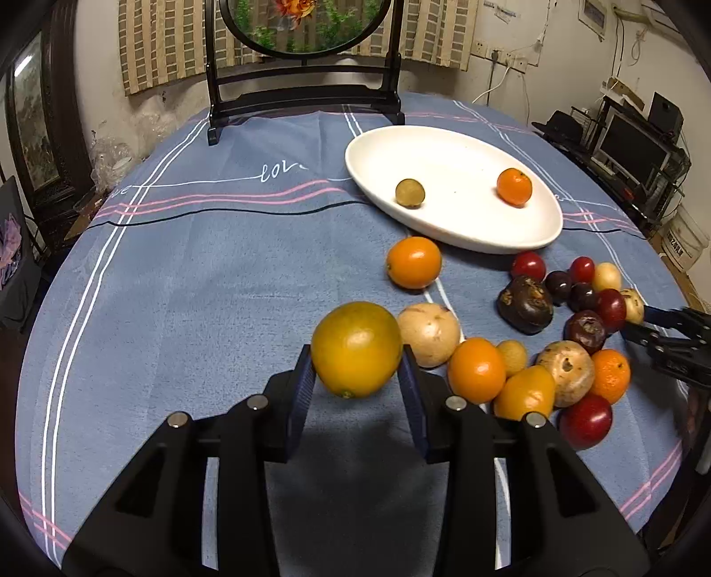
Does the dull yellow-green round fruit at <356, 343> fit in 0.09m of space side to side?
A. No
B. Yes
B
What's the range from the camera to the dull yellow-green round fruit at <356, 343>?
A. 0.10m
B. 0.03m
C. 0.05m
A
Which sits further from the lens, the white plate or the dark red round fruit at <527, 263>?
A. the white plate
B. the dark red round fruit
A
